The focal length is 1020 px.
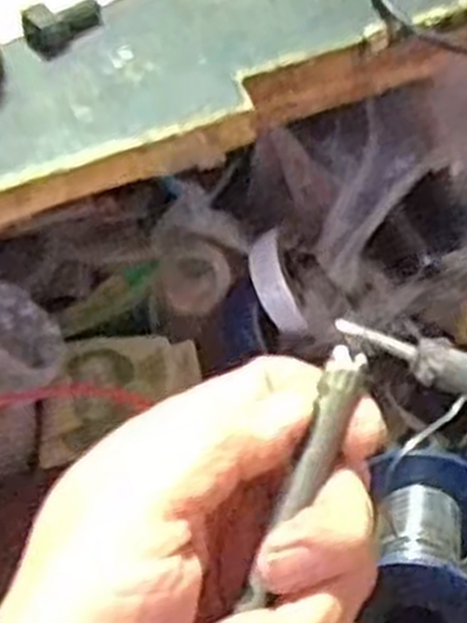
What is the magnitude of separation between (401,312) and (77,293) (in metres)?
0.156

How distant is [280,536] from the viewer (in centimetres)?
25.2

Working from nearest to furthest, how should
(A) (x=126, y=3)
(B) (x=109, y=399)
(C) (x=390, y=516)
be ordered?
1. (A) (x=126, y=3)
2. (C) (x=390, y=516)
3. (B) (x=109, y=399)

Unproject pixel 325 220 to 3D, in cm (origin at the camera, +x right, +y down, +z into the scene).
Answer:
(4.5, -4.3, 50.2)

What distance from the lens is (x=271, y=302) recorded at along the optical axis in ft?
1.583

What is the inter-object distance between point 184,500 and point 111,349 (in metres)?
0.244

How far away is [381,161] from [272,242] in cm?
6.3

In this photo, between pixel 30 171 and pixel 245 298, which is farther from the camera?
pixel 245 298

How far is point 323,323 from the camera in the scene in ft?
1.559

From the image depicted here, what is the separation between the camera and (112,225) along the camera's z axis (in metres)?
0.465

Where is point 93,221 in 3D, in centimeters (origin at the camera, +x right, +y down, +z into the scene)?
(-6.3, -4.0, 46.3)

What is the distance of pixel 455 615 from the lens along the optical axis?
1.221 ft

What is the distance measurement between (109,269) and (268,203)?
8.9 centimetres

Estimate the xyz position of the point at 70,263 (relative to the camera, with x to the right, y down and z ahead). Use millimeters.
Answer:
(-74, -21, 467)

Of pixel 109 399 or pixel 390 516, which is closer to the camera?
pixel 390 516

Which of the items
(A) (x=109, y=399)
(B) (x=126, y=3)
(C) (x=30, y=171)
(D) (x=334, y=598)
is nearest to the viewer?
(D) (x=334, y=598)

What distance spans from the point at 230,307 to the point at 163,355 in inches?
1.55

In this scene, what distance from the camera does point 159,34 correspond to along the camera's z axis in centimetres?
35.9

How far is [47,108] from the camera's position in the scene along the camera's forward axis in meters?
0.340

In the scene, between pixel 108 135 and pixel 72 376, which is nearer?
pixel 108 135

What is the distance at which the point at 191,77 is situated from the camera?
13.68 inches

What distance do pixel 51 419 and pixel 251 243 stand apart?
12.6cm

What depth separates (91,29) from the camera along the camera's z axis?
14.18 inches
